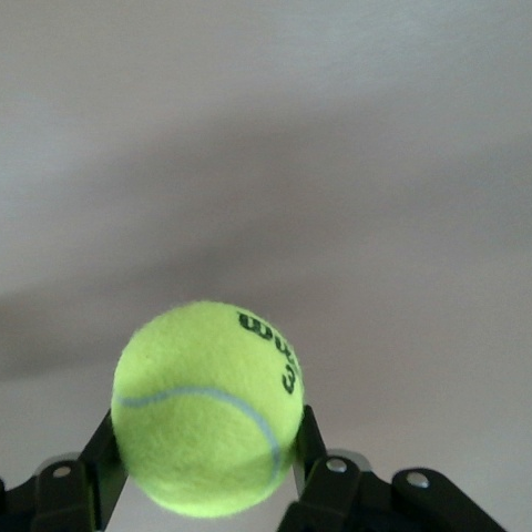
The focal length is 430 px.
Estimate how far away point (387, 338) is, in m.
0.322
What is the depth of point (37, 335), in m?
0.379
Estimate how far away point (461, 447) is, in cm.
35.2
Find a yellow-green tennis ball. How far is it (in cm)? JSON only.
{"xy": [207, 401], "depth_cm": 12.0}
